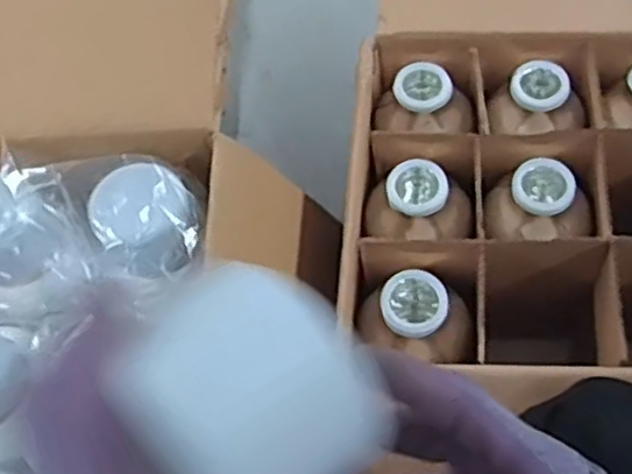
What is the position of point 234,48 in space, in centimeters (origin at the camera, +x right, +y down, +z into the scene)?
(-11.3, -27.2, 111.9)

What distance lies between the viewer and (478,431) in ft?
0.935

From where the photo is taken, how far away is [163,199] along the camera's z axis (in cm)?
67.1

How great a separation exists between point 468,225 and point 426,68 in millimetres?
166

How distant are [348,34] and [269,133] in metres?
0.204

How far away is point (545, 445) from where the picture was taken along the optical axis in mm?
284

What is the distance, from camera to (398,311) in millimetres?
653

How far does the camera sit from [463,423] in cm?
28.6

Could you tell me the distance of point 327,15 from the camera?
116.1cm

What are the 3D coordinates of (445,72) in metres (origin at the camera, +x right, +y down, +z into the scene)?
(0.133, -0.167, 0.767)

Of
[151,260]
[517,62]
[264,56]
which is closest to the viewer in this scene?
[151,260]

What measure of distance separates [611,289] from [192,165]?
403mm

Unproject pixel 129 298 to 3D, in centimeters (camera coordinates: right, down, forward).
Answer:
(-15.7, 5.3, 67.6)

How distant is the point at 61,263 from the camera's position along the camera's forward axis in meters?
0.687

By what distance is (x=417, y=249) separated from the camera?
27.49 inches

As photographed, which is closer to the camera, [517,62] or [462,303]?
[462,303]

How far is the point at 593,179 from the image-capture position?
72.1 cm

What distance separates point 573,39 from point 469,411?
58.2 cm

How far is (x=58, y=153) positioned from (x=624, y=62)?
1.878 ft

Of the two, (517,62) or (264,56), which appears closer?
(517,62)

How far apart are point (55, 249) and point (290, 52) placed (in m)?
0.551

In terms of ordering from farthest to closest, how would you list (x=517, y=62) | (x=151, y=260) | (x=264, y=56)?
(x=264, y=56), (x=517, y=62), (x=151, y=260)
